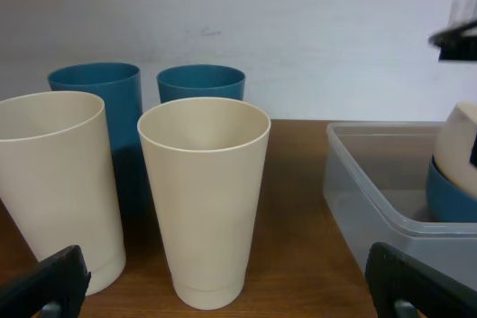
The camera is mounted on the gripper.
(1) How far left or right should I steer the arm to line up with the container at pixel <380, 151>?
1) left 19.8cm
2) right 19.8cm
Solution: 2) right 19.8cm
(2) Compute the left/right, up/down and forward/back components of the move to the blue cup at pixel <204, 79>, in the hand frame.
1) right 2.9cm; up 0.3cm; forward 26.6cm
2) left 2.9cm; up 0.3cm; forward 26.6cm
Solution: 2) left 2.9cm; up 0.3cm; forward 26.6cm
(3) Horizontal alignment with the blue bowl at pixel <454, 206> requires moving which way, left or right?
1) right
2) left
Solution: 1) right
(4) how much further does the gripper need to advance to be level with the container at pixel <380, 151>
1) 27.9cm
2) 40.4cm
Solution: 1) 27.9cm
(5) What's the distance from my viewpoint to the blue bowl at pixel <454, 206>?
1) 79.0cm
2) 48.8cm
3) 30.1cm
Solution: 3) 30.1cm
